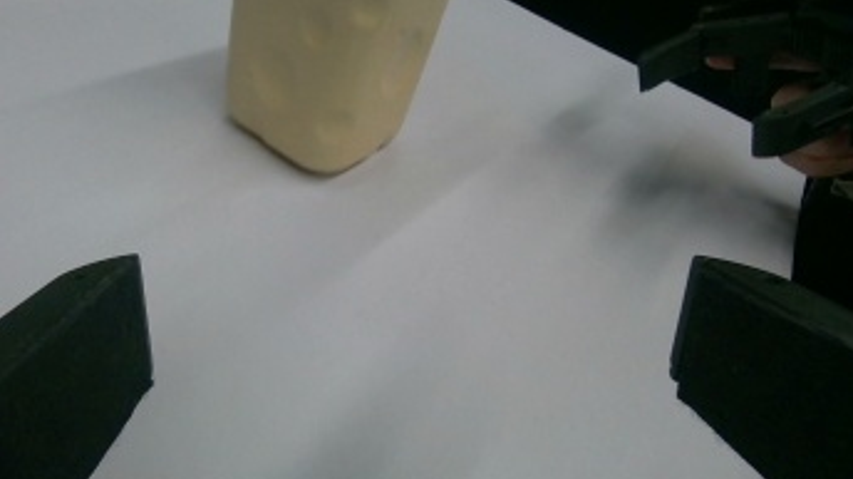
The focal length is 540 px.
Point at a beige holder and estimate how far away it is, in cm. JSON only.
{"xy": [338, 11], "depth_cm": 21.7}
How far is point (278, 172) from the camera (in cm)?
27.9
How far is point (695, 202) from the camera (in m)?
0.368
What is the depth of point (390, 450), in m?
0.191
